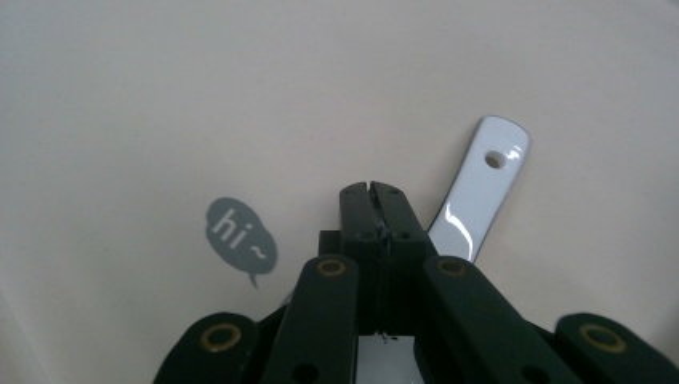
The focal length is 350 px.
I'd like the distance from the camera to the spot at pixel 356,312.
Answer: 62 mm
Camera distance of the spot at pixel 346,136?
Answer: 125 mm
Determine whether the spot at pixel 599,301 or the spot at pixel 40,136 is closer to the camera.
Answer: the spot at pixel 599,301
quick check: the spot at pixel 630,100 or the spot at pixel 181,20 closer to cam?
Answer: the spot at pixel 630,100
